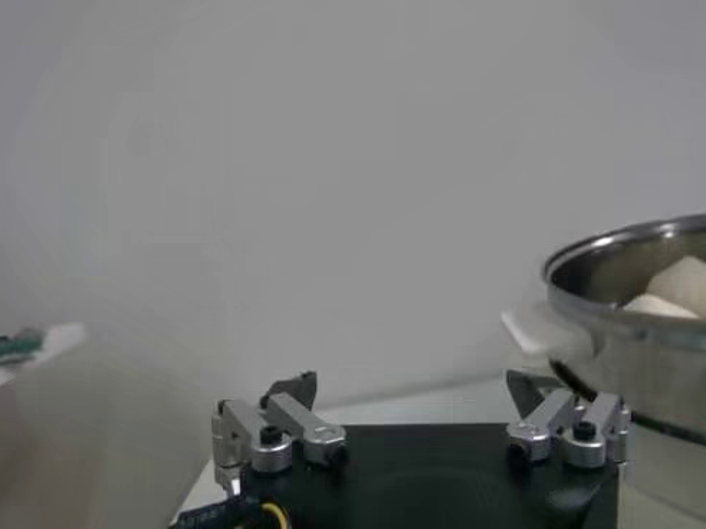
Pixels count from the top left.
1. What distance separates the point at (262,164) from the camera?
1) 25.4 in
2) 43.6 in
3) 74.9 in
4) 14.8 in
1
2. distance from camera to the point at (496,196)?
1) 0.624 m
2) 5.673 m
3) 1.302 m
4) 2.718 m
1
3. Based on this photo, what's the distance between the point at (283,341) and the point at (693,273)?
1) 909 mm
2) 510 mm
2
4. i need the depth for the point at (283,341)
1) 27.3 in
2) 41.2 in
1
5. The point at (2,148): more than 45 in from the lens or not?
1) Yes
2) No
2
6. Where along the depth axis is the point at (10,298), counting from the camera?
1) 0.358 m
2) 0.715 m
2
